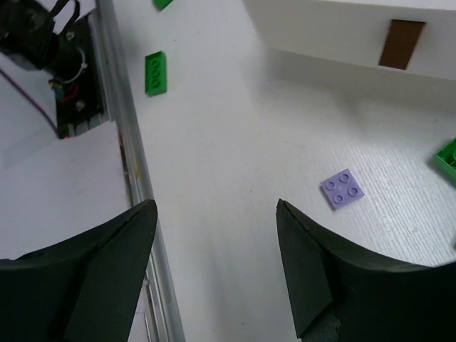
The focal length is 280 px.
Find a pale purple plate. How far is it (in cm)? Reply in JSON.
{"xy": [343, 188], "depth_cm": 28.2}
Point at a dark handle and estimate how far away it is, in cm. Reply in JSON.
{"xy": [401, 42], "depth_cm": 18.8}
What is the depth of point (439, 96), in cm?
28.4
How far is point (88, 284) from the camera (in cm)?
7.7
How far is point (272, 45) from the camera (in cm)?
27.7
